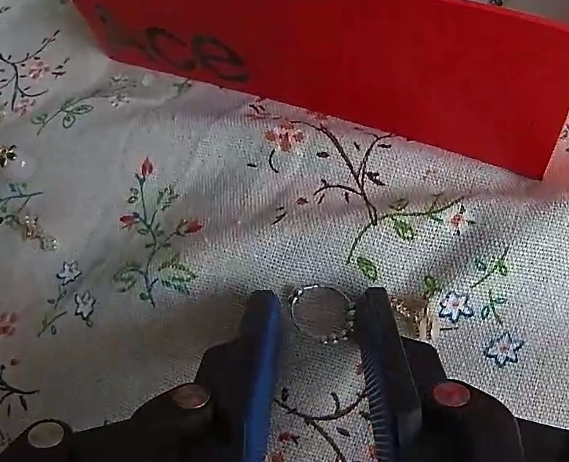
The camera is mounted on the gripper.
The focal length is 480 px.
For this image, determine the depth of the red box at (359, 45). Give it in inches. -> It's about 4 inches away.
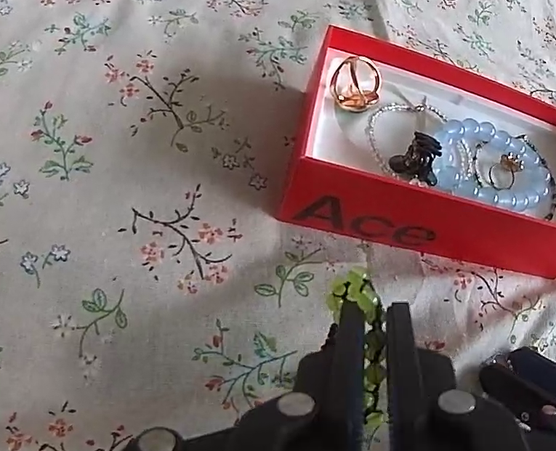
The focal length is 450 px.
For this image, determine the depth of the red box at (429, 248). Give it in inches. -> It's about 9 inches away.
